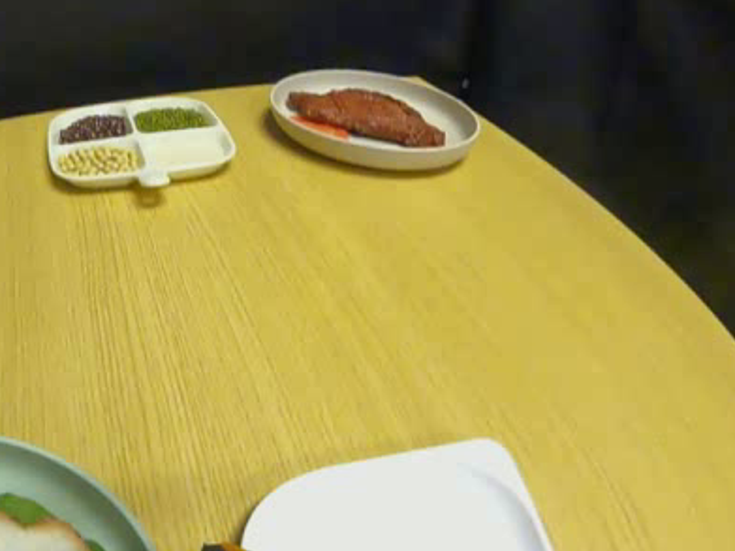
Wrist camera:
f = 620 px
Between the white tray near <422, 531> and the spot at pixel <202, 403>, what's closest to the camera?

The white tray near <422, 531>

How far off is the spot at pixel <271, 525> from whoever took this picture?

236 mm

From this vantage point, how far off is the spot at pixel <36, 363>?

287 mm

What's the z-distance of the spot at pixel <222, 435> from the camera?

278 mm

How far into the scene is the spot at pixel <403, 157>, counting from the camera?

500 mm

